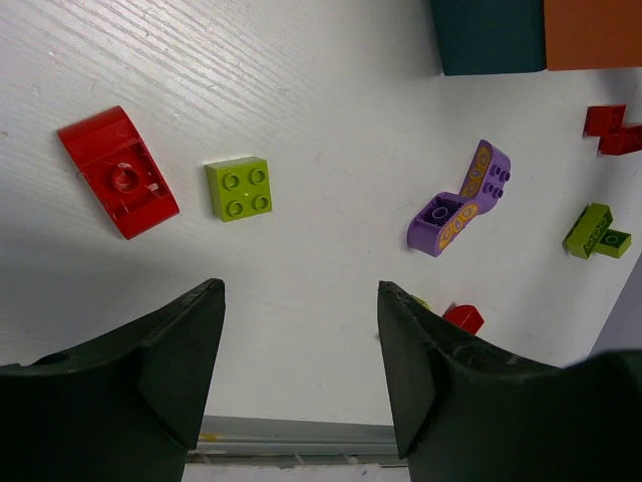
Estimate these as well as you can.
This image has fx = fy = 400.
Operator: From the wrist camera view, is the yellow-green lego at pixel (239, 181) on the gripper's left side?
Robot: yes
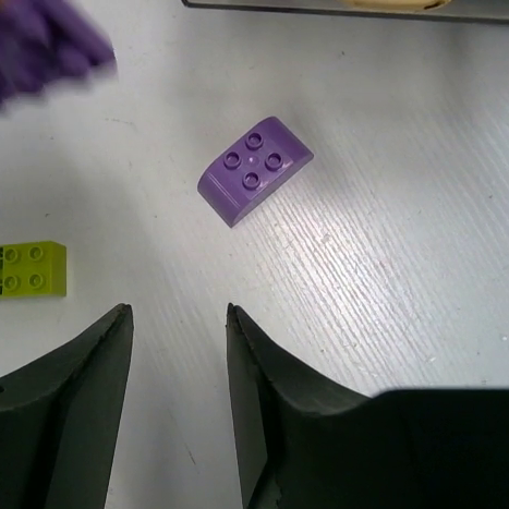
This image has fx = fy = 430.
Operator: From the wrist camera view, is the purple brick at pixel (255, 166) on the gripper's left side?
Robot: no
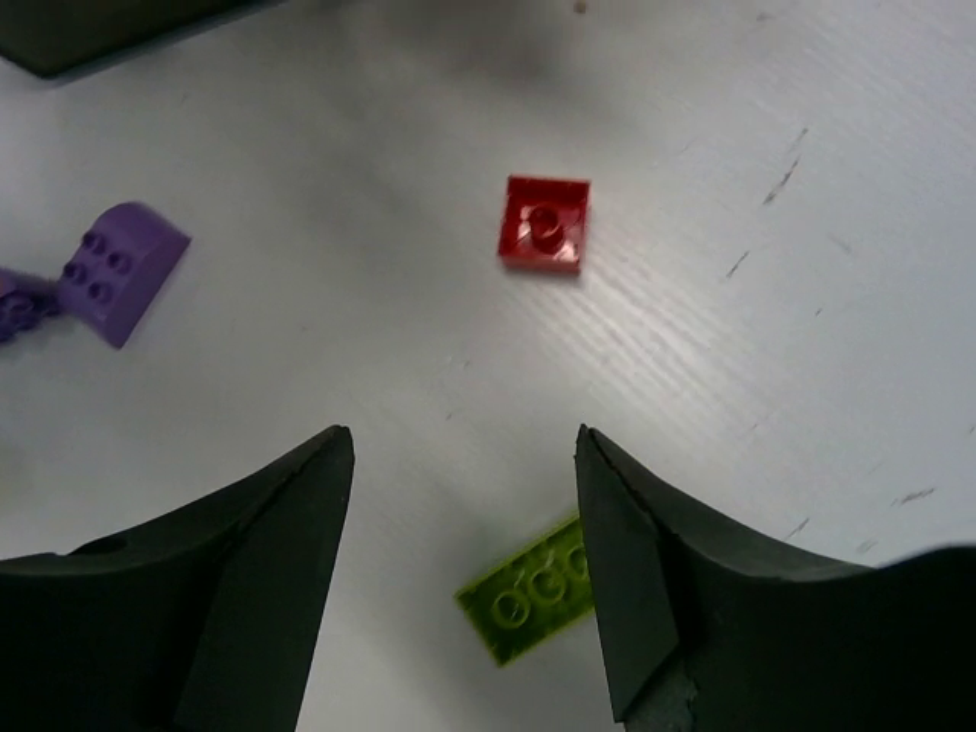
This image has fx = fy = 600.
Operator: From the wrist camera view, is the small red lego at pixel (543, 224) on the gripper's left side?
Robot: no
